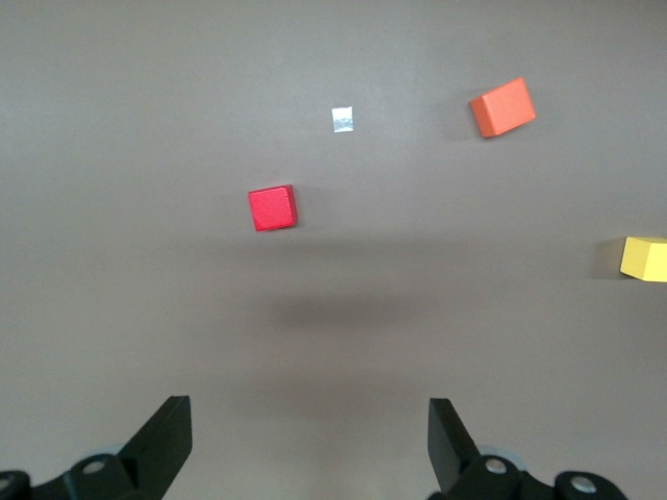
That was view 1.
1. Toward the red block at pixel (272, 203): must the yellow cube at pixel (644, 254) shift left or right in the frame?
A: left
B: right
A
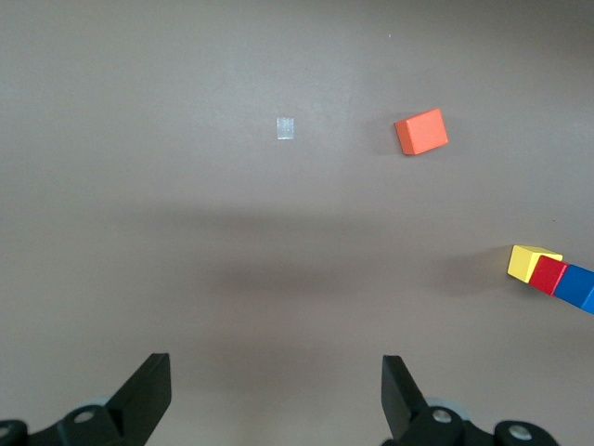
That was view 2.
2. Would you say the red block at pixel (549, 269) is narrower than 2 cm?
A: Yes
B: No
B
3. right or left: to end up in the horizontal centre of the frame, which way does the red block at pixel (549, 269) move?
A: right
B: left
B
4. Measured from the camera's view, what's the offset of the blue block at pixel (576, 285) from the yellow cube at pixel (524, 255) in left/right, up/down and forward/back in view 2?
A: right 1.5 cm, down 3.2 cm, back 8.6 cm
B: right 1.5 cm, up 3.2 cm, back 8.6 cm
A
